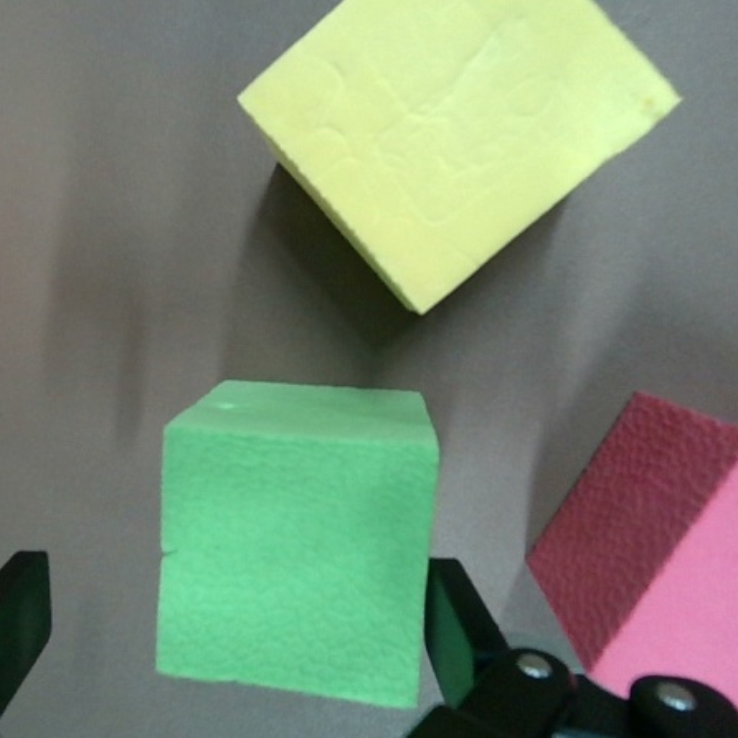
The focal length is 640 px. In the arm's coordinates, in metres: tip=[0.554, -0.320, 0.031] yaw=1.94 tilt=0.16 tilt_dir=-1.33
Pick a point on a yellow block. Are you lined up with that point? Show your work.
Yellow block: at (459, 111)
Where the gripper would land: (239, 590)
Error right in the picture ≈ 0.052 m
Error up in the picture ≈ 0.111 m
Picture right, in the arm's axes = (cos(yaw), sin(yaw)) = (cos(1.94), sin(1.94)) = (-0.361, 0.933)
Picture up, in the arm's axes = (-sin(yaw), cos(yaw)) = (-0.933, -0.361)
Move = error right × picture right + error up × picture up = 0.052 × (-0.361, 0.933) + 0.111 × (-0.933, -0.361) = (-0.122, 0.008) m
Goal = tip + move = (0.554, -0.320) + (-0.122, 0.008) = (0.432, -0.312) m
Distance to move = √((-0.122)² + 0.008²) = 0.122 m
Lined up (within 0.02 m)? 0.122 ≥ 0.02, so no
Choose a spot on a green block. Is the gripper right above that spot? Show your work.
Green block: at (294, 542)
Where the gripper would land: (239, 590)
Error right in the picture ≈ 0.017 m
Error up in the picture ≈ 0.021 m
Picture right, in the arm's axes = (cos(yaw), sin(yaw)) = (cos(1.94), sin(1.94)) = (-0.361, 0.933)
Picture up, in the arm's axes = (-sin(yaw), cos(yaw)) = (-0.933, -0.361)
Move = error right × picture right + error up × picture up = 0.017 × (-0.361, 0.933) + 0.021 × (-0.933, -0.361) = (-0.026, 0.008) m
Goal = tip + move = (0.554, -0.320) + (-0.026, 0.008) = (0.528, -0.312) m
Distance to move = √((-0.026)² + 0.008²) = 0.027 m
Lined up (within 0.02 m)? 0.027 ≥ 0.02, so no
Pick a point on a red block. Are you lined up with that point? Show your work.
Red block: at (687, 558)
Where the gripper would land: (239, 590)
Error right in the picture ≈ 0.096 m
Error up in the picture ≈ 0.021 m
Picture right, in the arm's axes = (cos(yaw), sin(yaw)) = (cos(1.94), sin(1.94)) = (-0.361, 0.933)
Picture up, in the arm's axes = (-sin(yaw), cos(yaw)) = (-0.933, -0.361)
Move = error right × picture right + error up × picture up = 0.096 × (-0.361, 0.933) + 0.021 × (-0.933, -0.361) = (-0.054, 0.082) m
Goal = tip + move = (0.554, -0.320) + (-0.054, 0.082) = (0.500, -0.238) m
Distance to move = √((-0.054)² + 0.082²) = 0.098 m
Lined up (within 0.02 m)? 0.098 ≥ 0.02, so no
